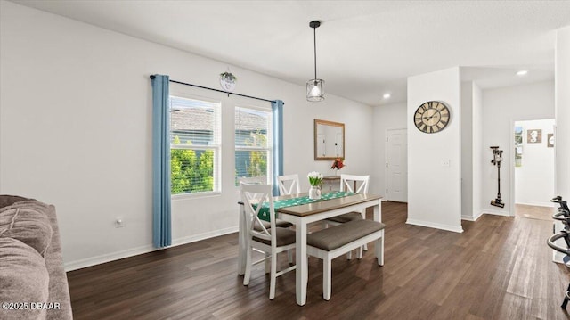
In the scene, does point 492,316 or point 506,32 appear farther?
point 506,32

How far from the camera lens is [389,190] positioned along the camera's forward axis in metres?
7.68

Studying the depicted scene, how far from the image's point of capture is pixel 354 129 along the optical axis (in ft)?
23.7

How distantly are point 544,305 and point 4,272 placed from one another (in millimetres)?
3368

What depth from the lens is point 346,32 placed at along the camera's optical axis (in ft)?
10.8

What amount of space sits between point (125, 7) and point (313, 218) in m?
2.73

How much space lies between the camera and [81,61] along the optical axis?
3.06 m

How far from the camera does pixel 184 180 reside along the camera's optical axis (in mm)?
3957

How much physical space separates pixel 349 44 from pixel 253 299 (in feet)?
10.4

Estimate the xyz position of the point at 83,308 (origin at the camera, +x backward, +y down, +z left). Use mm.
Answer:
(-2229, 1178, 1598)

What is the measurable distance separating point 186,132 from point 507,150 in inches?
243

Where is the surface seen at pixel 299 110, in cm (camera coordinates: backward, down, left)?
(-561, -98, -29)

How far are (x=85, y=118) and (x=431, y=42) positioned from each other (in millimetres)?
4218

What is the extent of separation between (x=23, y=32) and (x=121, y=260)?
2.55m

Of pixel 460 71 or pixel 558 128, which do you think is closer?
pixel 558 128

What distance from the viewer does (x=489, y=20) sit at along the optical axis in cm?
300

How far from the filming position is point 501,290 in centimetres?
257

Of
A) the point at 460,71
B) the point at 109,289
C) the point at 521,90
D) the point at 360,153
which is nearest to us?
the point at 109,289

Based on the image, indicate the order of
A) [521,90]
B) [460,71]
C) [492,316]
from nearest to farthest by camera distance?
1. [492,316]
2. [460,71]
3. [521,90]

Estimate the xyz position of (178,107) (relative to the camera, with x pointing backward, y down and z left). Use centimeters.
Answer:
(-390, -73, 148)

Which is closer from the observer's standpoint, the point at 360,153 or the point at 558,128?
the point at 558,128

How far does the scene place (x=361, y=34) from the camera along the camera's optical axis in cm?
334

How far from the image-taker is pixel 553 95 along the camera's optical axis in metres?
5.27
